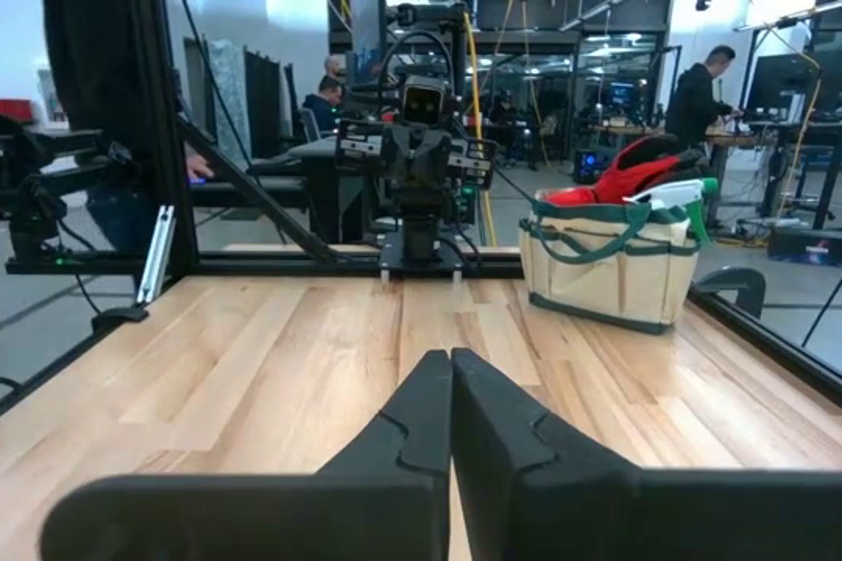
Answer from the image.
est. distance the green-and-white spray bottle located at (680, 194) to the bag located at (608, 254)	10.4 centimetres
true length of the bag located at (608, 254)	19.5 centimetres
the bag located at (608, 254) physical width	13.5 centimetres
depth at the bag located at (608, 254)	55.9 centimetres
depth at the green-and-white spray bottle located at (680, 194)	55.5 centimetres
